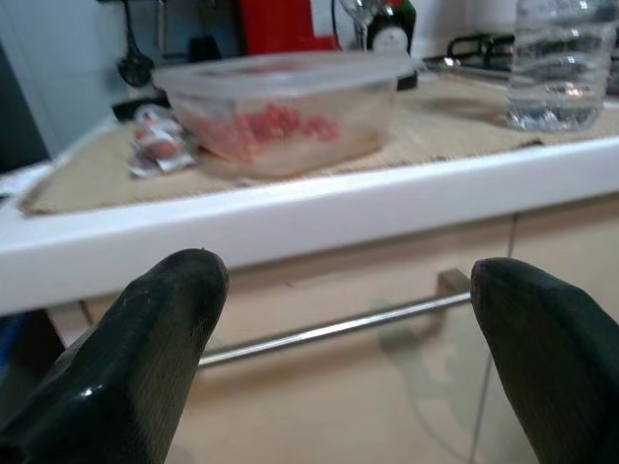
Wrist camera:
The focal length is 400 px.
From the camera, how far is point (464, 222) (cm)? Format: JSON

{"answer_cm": 25.7}

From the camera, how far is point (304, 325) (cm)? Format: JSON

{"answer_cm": 26.2}

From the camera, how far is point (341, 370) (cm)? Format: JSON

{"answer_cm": 29.4}

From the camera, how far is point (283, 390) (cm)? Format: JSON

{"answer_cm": 28.8}

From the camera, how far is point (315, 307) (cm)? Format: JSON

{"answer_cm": 25.8}

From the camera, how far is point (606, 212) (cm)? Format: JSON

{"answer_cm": 28.6}

